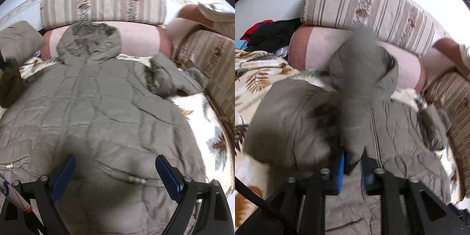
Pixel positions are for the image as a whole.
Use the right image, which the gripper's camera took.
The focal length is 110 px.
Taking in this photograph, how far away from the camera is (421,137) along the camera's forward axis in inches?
13.81

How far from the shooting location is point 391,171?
0.775ft

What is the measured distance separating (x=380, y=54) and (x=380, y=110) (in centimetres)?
26.0

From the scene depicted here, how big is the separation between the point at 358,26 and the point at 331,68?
0.29 metres

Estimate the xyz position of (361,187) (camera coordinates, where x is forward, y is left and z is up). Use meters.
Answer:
(0.194, -0.018, -0.143)

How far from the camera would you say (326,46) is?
0.40 metres

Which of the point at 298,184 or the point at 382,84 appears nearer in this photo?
the point at 298,184

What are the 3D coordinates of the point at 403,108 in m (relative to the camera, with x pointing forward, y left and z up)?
(0.407, -0.199, 0.035)

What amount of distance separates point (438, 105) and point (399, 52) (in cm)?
40.3

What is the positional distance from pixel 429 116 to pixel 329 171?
42.4 cm

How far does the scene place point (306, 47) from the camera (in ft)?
1.25

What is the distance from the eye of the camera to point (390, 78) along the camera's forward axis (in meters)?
0.40

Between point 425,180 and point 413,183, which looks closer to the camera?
point 413,183

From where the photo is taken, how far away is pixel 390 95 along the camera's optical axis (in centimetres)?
41.0

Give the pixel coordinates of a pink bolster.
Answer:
(321, 47)

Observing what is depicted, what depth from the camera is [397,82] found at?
0.56 meters

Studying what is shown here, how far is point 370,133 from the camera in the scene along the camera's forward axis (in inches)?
11.64

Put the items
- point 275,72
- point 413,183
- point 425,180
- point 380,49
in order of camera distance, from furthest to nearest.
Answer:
point 380,49
point 275,72
point 425,180
point 413,183
